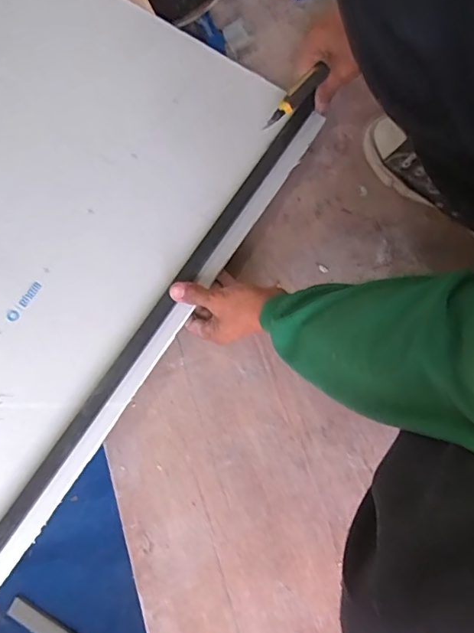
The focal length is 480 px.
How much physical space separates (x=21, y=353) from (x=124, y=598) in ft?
2.95

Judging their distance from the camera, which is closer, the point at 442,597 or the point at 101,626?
the point at 442,597

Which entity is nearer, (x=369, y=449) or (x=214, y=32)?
(x=369, y=449)

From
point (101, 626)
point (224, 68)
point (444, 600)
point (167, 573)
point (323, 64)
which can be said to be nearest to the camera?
point (444, 600)

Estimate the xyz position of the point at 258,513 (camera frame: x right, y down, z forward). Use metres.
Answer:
(0.027, 0.250, 0.585)

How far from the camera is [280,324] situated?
48.3 cm

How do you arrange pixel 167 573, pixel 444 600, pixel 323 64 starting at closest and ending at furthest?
pixel 444 600, pixel 167 573, pixel 323 64

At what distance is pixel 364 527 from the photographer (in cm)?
27.7

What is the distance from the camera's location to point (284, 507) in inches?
23.08

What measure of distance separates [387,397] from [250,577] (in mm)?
356

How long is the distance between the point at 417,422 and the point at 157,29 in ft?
2.31

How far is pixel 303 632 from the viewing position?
1.762ft

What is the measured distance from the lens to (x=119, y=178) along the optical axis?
0.67 m

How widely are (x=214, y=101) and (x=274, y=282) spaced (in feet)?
0.90

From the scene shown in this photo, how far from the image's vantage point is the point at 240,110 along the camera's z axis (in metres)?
0.71

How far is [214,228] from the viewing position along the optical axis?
2.107 feet

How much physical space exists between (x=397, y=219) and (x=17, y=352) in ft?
1.76

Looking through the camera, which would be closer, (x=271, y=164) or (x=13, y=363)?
(x=13, y=363)

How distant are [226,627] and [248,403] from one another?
0.27 m

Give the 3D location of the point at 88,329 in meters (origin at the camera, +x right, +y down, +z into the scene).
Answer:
(-0.193, 0.020, 0.613)

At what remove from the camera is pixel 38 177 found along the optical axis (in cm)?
65.8

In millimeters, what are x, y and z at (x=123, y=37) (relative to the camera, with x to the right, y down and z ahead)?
(-169, -401, 744)

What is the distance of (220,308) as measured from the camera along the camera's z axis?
0.58 m
